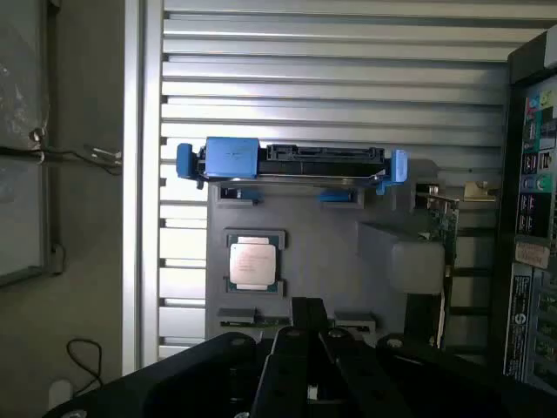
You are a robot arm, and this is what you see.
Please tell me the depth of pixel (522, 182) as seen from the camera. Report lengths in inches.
12.0 in.
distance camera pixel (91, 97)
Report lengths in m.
1.182 m.
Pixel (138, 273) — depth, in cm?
34.7 cm.
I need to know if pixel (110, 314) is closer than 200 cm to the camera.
Yes.
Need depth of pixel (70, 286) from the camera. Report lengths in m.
1.220 m.
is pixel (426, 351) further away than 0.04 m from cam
Yes.
